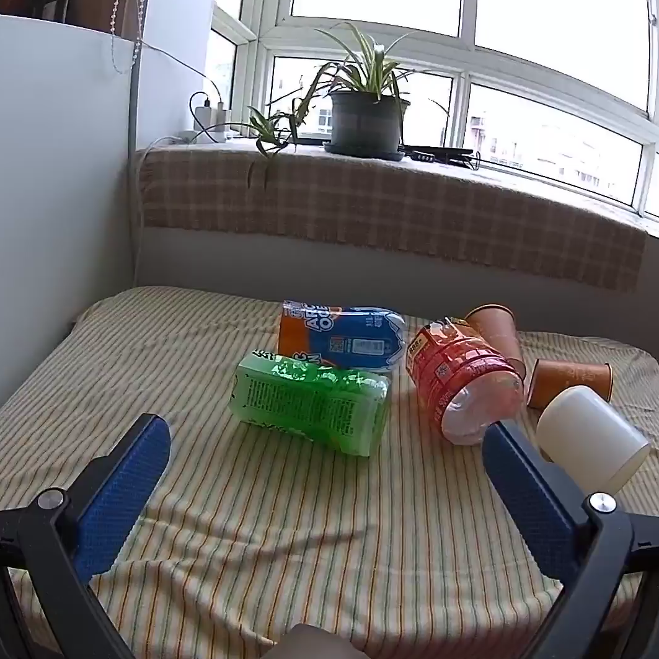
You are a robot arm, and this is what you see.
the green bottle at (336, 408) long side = 12 cm
